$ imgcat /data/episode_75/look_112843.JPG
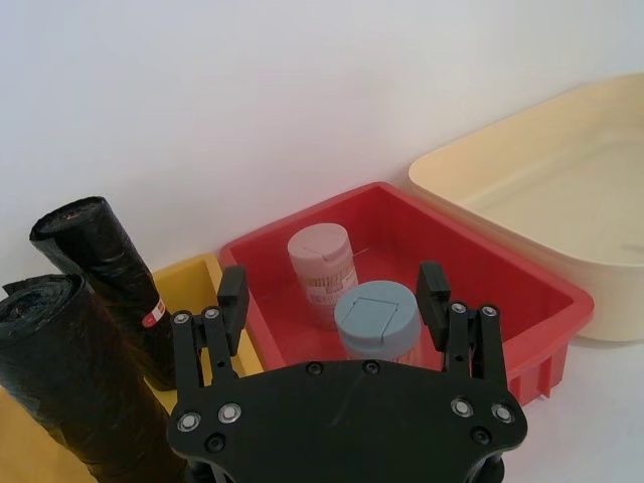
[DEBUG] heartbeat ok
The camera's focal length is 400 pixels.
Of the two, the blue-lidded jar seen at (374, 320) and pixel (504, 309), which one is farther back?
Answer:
pixel (504, 309)
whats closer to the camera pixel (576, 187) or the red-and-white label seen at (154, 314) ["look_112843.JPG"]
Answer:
the red-and-white label seen at (154, 314)
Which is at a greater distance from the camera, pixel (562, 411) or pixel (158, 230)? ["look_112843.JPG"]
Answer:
pixel (158, 230)
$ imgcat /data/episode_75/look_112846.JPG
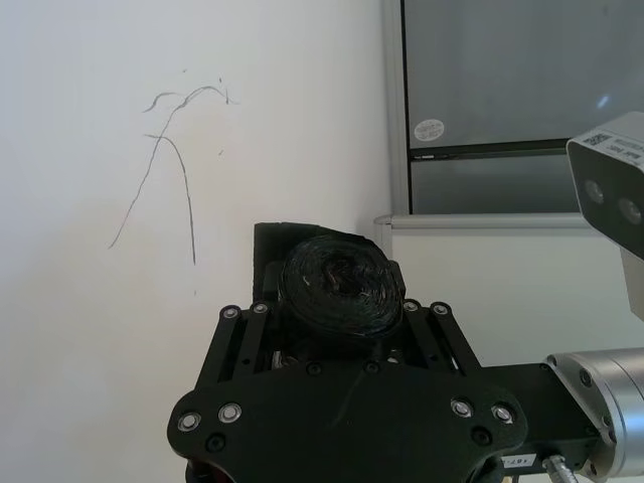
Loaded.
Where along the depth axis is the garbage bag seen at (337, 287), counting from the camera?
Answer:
roughly 153mm
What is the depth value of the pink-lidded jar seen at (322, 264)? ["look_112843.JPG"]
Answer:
roughly 310mm
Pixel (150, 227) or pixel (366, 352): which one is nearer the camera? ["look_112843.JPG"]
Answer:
pixel (366, 352)
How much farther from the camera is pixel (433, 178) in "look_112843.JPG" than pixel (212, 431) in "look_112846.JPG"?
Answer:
339mm
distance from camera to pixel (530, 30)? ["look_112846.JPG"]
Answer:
roughly 915mm
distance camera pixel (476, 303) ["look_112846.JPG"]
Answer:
roughly 793mm
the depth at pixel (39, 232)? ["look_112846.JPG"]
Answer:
roughly 239mm
